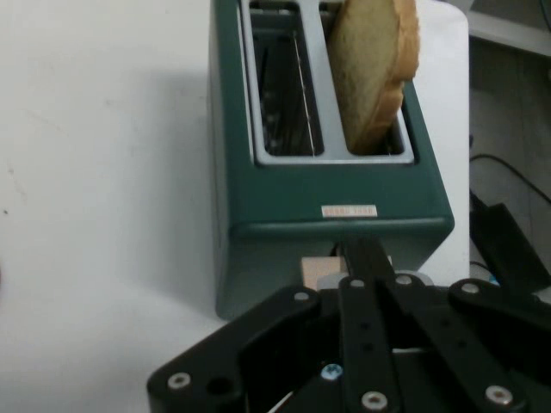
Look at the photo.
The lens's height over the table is 40 cm.
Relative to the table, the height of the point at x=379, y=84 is 18 cm.
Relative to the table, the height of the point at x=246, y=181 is 16 cm.
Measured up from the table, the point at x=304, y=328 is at 27 cm.
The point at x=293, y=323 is 27 cm above the table.
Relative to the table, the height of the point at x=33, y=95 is 0 cm.
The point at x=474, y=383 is 30 cm above the table.
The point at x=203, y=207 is 0 cm above the table.
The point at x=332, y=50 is 13 cm above the table.
